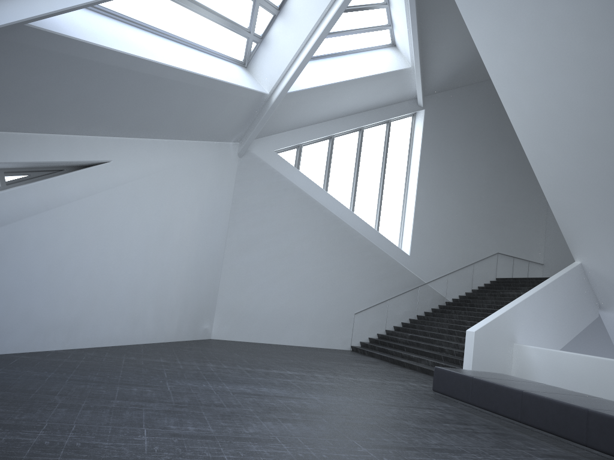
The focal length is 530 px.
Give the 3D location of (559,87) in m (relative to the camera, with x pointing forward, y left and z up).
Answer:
(11.46, -5.43, 3.07)

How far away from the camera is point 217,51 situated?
1310 cm

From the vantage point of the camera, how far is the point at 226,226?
52.5 ft

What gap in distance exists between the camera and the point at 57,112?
8.78 meters

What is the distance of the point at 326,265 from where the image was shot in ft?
59.3

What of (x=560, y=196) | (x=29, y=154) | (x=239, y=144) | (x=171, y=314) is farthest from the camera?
(x=239, y=144)

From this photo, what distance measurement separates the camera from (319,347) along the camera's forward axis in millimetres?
17757

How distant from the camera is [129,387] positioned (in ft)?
22.6

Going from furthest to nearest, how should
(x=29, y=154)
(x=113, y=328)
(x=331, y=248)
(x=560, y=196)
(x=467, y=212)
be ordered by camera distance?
(x=467, y=212)
(x=331, y=248)
(x=560, y=196)
(x=113, y=328)
(x=29, y=154)

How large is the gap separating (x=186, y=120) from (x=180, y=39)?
1.81m

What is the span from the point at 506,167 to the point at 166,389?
20445mm

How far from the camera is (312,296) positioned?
1769 centimetres

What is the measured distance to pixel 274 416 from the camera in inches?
249

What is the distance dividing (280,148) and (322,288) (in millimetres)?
4877

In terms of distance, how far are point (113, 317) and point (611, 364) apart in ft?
32.9

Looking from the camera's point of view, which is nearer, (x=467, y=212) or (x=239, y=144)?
(x=239, y=144)

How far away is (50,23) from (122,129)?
3460 millimetres

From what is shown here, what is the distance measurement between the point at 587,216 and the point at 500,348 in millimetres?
4389

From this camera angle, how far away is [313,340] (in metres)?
17.7

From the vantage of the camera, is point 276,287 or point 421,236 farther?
point 421,236

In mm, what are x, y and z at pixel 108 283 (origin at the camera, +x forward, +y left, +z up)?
(10608, 3965, -1071)

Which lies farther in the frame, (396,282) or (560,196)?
(396,282)

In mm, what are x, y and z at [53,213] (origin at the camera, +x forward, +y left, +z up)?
(8968, 4273, 278)
